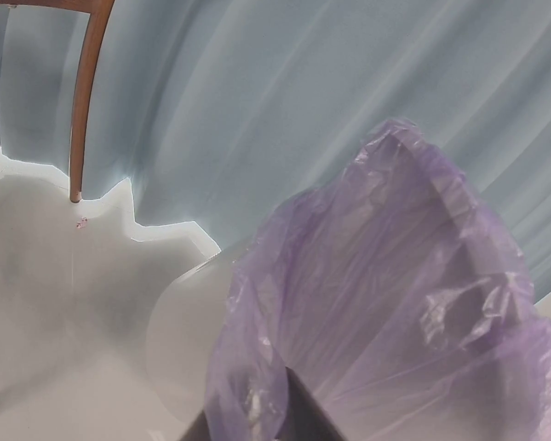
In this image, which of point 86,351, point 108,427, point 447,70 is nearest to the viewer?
point 108,427

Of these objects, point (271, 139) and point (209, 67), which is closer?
point (209, 67)

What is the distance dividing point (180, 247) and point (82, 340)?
0.941 ft

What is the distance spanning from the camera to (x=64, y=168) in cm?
40.6

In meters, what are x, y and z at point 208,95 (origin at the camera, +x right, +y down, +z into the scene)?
(-0.095, -0.186, 0.323)

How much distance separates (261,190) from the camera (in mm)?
436

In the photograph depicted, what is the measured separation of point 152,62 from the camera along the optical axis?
34.3 centimetres

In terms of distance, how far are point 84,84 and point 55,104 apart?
16.1cm

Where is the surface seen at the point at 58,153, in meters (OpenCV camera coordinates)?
(-0.461, -0.159, 0.387)

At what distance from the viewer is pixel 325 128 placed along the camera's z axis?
350 mm

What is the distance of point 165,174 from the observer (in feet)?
1.282

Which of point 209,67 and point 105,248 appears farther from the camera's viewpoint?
point 105,248

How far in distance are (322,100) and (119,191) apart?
0.470 metres

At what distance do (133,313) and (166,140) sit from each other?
29.6 cm

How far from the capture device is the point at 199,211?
531 millimetres

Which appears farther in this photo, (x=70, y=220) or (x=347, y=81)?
(x=70, y=220)

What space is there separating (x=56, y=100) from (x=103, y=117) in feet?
0.475

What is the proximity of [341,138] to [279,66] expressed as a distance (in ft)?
0.513

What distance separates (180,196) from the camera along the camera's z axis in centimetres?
45.8

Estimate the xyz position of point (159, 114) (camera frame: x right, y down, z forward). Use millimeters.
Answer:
(-200, -193, 378)

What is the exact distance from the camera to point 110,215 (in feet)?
1.468

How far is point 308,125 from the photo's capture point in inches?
14.36

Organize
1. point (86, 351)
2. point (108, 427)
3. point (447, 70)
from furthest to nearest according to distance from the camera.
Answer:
1. point (447, 70)
2. point (86, 351)
3. point (108, 427)
